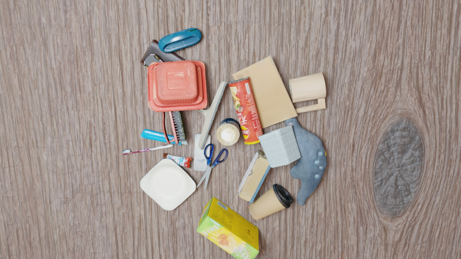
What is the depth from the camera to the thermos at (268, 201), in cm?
114.6
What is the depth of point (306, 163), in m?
1.063
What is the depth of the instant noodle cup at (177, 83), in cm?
102.6
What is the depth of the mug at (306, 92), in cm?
107.0
